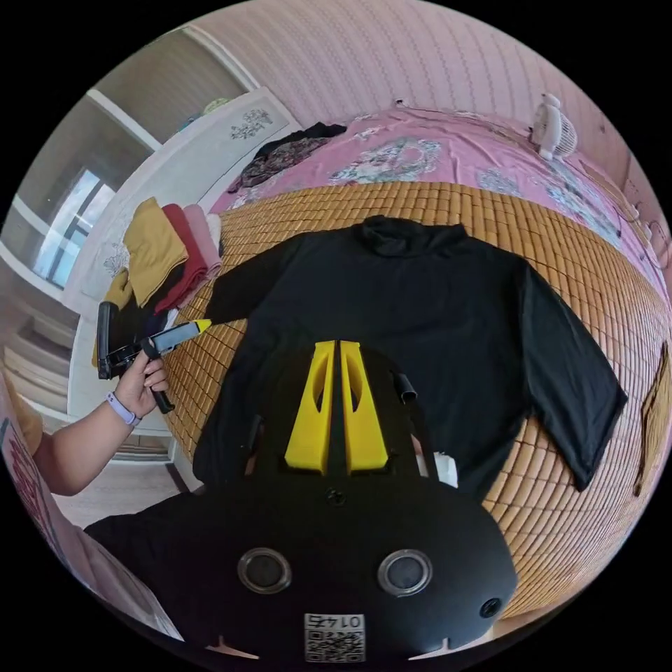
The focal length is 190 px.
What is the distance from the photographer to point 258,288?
1.348 feet

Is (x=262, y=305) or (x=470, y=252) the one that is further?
(x=262, y=305)

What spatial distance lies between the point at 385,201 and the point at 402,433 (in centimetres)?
47.8

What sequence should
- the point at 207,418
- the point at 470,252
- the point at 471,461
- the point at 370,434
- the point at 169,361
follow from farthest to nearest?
the point at 169,361 → the point at 207,418 → the point at 470,252 → the point at 471,461 → the point at 370,434

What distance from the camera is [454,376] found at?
0.227 meters

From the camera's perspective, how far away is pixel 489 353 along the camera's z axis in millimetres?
215

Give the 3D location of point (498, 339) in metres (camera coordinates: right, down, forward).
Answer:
(0.219, -0.006, 0.213)

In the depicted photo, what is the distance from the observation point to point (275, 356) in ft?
1.098

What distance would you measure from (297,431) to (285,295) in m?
0.341

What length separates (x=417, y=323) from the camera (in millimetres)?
267

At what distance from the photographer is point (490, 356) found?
213mm

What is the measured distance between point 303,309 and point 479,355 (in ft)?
0.960

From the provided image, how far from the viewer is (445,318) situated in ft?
0.830

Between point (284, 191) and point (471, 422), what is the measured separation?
2.701 ft

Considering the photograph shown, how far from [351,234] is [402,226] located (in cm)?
10.1

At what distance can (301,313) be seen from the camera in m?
0.346

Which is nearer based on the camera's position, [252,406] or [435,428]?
[435,428]

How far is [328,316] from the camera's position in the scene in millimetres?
325

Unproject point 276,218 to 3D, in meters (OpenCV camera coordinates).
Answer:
(-0.183, -0.371, 0.500)

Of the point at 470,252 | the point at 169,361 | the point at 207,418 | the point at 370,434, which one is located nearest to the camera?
the point at 370,434

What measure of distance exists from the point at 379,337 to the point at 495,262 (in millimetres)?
230

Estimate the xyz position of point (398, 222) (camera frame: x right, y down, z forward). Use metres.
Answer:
(0.113, -0.223, 0.314)

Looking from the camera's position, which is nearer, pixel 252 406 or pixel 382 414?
pixel 382 414
